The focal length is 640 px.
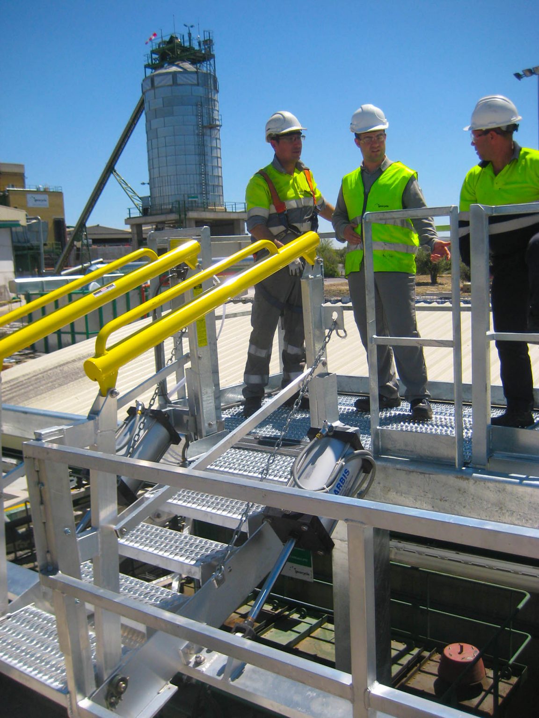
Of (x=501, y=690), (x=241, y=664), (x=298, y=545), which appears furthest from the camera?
(x=501, y=690)

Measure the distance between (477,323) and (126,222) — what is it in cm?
4355

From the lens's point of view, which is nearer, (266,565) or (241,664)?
(241,664)

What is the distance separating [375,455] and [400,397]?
4.87 ft

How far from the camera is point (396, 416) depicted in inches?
166

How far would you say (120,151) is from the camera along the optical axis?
43.9 meters

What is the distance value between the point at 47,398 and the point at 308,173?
5.41m

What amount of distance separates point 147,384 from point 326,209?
7.48 feet

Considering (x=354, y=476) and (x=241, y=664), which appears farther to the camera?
(x=354, y=476)

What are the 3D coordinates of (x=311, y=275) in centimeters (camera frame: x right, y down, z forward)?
(23, -45, 346)

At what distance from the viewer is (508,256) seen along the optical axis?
3.58m

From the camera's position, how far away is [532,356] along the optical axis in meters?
6.07

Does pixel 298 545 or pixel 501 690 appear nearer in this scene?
pixel 298 545

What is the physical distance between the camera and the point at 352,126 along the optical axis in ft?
13.9

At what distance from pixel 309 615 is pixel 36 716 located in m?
2.35

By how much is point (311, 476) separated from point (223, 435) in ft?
4.27

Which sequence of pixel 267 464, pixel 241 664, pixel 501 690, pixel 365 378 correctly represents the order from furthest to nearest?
1. pixel 365 378
2. pixel 501 690
3. pixel 267 464
4. pixel 241 664

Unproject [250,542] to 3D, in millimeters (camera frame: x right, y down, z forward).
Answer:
(-82, 791, 2748)

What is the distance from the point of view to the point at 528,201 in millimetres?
3549

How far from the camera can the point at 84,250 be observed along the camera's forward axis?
45.2 meters

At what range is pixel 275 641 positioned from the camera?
506 centimetres

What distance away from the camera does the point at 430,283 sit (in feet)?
82.8

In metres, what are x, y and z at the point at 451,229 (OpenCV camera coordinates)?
(0.89, -0.64, 3.11)
